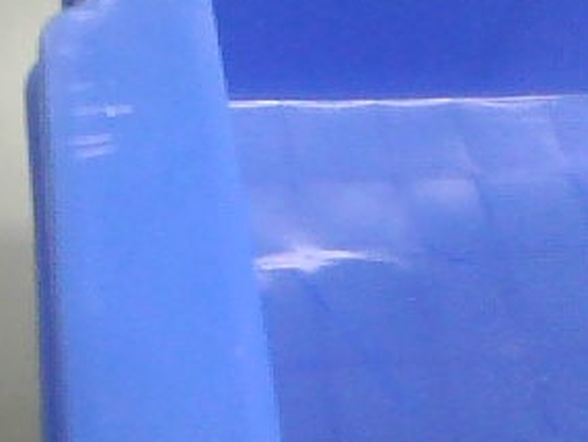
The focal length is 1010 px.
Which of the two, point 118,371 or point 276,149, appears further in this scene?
point 276,149

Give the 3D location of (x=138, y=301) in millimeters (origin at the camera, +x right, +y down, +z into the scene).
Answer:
(-15, 8, 94)

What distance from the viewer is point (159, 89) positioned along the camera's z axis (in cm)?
10.2

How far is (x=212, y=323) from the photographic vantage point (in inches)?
3.75

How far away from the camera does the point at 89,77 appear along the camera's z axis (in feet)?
0.33

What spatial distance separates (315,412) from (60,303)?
20.0 centimetres

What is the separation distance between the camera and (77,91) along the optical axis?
0.327ft

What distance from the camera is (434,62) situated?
12.79 inches

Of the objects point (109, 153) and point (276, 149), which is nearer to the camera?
point (109, 153)

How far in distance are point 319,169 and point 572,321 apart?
9.0 centimetres

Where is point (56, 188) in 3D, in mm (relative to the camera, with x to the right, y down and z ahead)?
(-23, -3, 97)

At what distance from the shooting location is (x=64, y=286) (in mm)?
94

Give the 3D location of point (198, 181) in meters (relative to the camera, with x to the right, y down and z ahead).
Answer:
(-0.009, -0.004, 0.100)

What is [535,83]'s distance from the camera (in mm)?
348

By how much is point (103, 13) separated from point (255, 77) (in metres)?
0.21

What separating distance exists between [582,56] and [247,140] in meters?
0.11

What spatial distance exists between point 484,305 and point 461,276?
0.01 meters

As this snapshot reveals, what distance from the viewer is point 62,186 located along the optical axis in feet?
0.32

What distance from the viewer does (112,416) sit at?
0.09 metres
